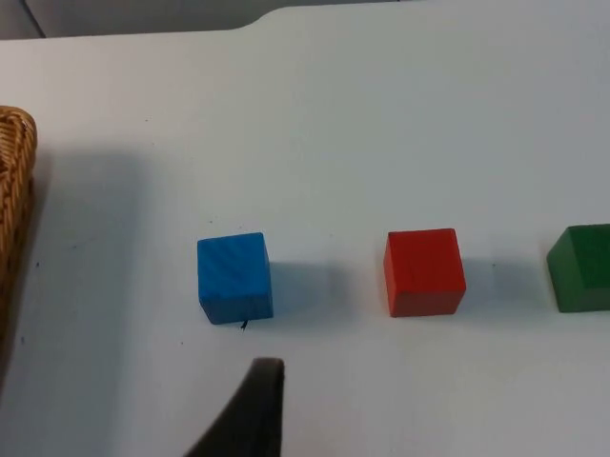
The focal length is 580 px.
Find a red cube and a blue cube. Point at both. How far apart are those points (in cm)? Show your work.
Red cube: at (424, 271), depth ~ 39.6 cm
Blue cube: at (234, 277), depth ~ 40.1 cm
Gap in the image plane ~ 13.0 cm
Depth gap = 40.1 - 39.6 = 0.5 cm
Total distance = sqrt(gap in the image plane**2 + depth gap**2) = sqrt(13.0**2 + 0.5**2) = 13.0 cm
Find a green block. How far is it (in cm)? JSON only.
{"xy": [581, 268], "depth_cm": 39.3}
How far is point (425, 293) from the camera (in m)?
0.391
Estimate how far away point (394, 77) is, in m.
0.545
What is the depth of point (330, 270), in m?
0.454
